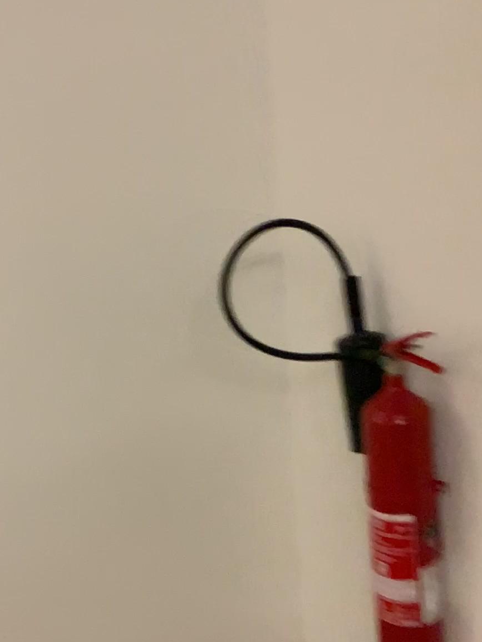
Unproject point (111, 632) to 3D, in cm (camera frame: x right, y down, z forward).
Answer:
(-33, 81, 226)

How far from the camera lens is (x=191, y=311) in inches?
86.4

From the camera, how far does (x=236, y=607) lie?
7.70 ft

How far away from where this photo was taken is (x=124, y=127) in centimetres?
206

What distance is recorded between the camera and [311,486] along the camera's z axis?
2.22 metres

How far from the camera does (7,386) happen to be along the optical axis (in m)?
2.08

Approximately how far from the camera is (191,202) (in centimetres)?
214

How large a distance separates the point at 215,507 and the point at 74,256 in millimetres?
739

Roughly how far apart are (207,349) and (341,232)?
1.48 feet

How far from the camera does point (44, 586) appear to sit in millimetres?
2184

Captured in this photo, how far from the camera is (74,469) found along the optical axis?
216 cm

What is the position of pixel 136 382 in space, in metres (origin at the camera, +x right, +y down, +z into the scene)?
(-0.26, 0.15, 2.17)

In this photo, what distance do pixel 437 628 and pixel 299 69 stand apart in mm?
1251

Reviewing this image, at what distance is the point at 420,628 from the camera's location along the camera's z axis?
1.80m

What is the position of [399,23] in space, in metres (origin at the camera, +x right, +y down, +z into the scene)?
(0.30, -0.56, 1.76)
